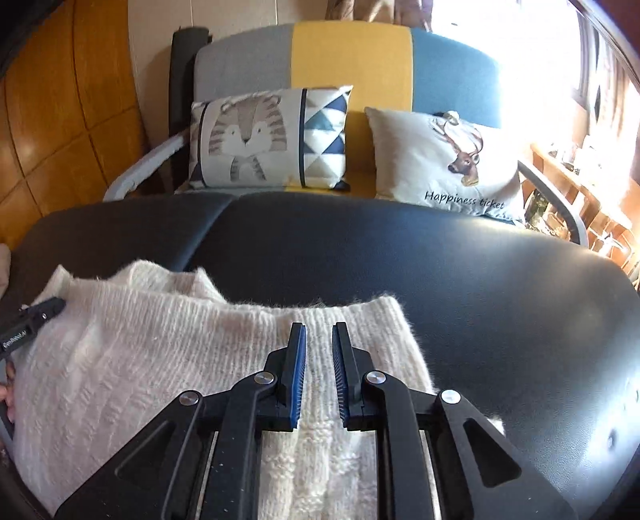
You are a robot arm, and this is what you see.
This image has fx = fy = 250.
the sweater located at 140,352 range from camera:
5.0 inches
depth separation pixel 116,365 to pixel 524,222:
18.6 inches
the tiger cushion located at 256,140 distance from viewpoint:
24.0 inches
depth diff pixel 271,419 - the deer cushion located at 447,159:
-18.5 inches
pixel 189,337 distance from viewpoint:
5.4 inches
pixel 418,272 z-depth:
8.5 inches
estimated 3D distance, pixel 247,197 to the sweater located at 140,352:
9.5 inches
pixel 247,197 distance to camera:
12.3 inches
